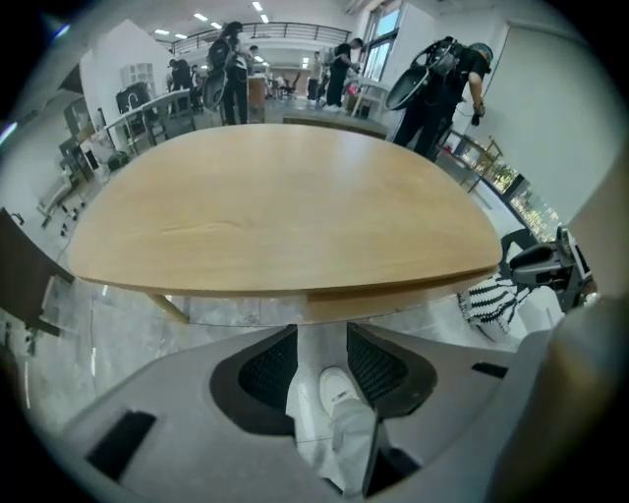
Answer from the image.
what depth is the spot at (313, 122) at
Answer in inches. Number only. 66.4
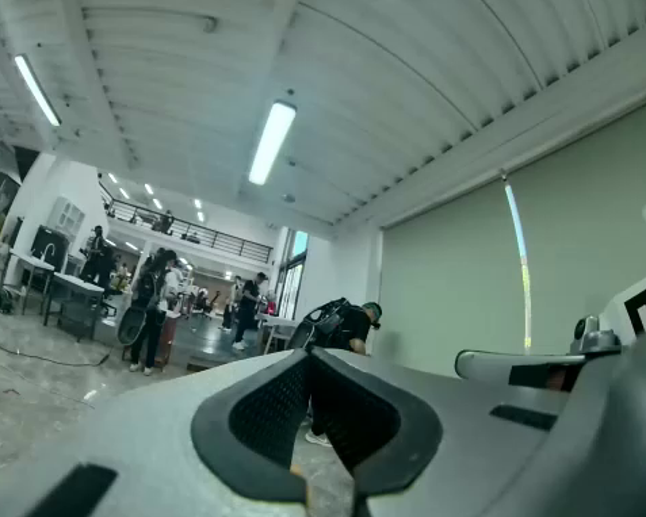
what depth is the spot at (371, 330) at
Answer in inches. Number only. 102.4
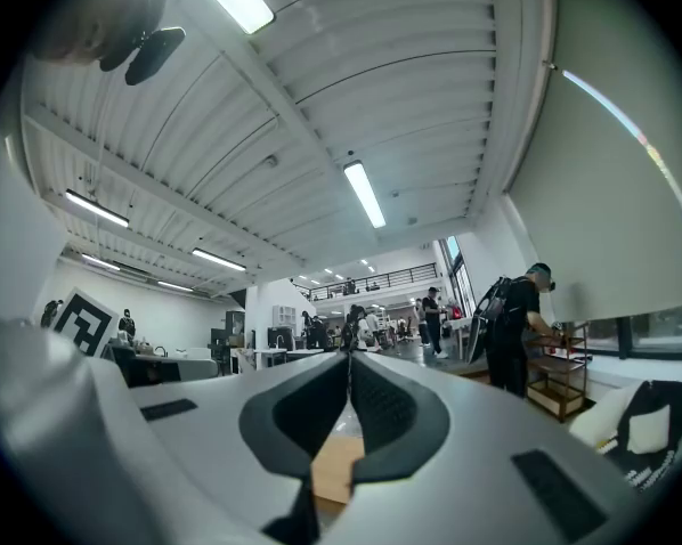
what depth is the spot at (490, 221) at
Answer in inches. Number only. 80.3
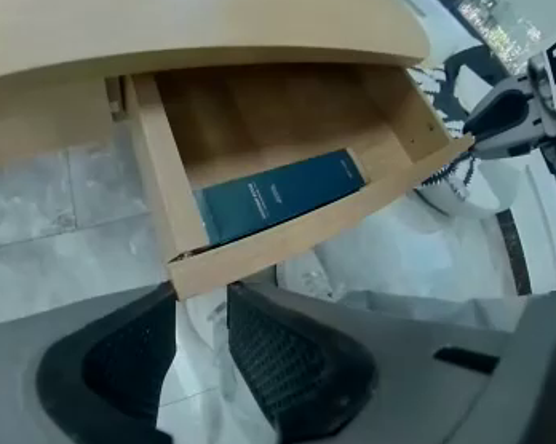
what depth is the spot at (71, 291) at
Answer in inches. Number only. 14.2
